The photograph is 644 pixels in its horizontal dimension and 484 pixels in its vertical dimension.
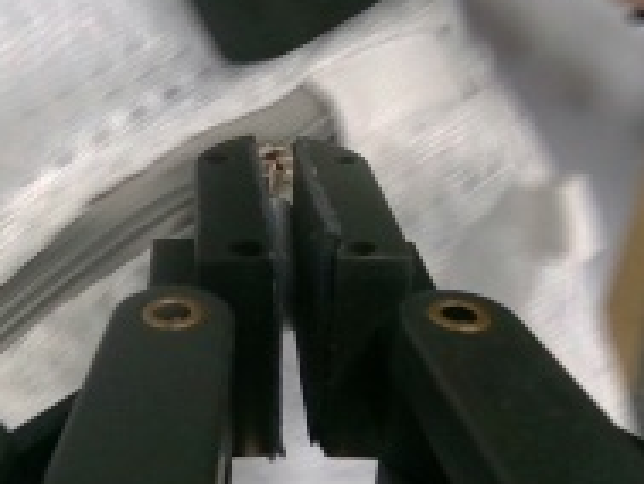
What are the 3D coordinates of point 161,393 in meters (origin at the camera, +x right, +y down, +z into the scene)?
(-0.014, 0.013, 0.064)

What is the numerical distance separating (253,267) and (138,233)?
3.5cm

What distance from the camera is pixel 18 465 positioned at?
0.06 metres

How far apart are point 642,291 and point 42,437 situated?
20.6cm

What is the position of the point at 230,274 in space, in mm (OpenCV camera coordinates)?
(-11, 4, 85)

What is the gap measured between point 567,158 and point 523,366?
163 mm

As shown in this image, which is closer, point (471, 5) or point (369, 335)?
point (369, 335)

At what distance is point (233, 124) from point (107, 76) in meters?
0.03

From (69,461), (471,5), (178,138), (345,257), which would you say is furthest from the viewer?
(471,5)

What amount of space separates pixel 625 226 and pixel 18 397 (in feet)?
0.63

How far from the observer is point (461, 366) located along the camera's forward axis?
2.77 inches

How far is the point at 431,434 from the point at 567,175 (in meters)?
0.17

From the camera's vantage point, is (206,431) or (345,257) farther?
(345,257)

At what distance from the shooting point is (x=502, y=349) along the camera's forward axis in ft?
0.24

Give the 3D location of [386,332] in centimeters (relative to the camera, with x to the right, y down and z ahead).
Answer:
(0.7, 1.0, 8.5)

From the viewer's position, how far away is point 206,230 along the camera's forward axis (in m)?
0.09

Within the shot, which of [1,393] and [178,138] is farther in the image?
[178,138]

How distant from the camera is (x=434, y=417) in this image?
0.07 m

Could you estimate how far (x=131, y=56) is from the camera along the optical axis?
0.14m

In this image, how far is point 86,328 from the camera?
0.10 metres

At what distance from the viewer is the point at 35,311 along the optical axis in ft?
0.32

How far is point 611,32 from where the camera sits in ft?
0.87

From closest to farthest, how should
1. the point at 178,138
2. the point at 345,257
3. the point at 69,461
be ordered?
the point at 69,461 < the point at 345,257 < the point at 178,138
